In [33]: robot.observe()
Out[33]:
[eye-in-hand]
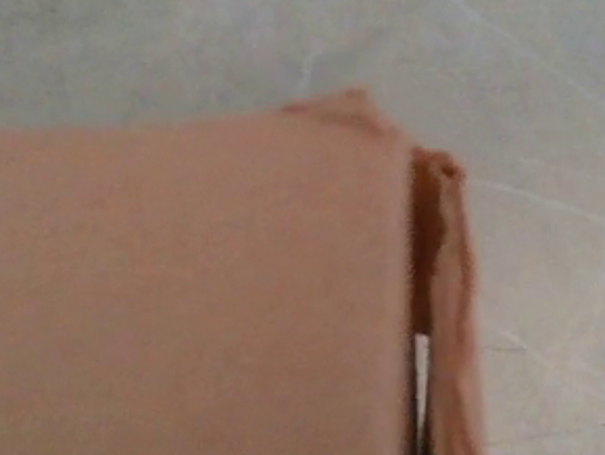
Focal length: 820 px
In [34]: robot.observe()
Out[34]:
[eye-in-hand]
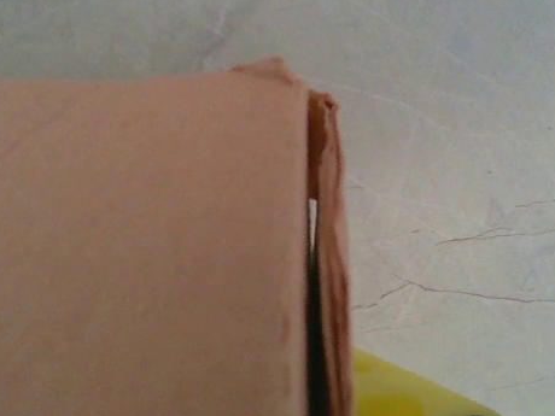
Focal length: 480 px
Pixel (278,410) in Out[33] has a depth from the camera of 9.5 centimetres.
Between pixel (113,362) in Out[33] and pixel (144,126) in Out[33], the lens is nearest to pixel (113,362) in Out[33].
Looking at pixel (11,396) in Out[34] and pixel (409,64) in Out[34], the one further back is pixel (409,64) in Out[34].
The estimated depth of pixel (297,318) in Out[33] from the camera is 10.6 centimetres.
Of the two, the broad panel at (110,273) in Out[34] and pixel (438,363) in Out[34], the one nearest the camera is the broad panel at (110,273) in Out[34].
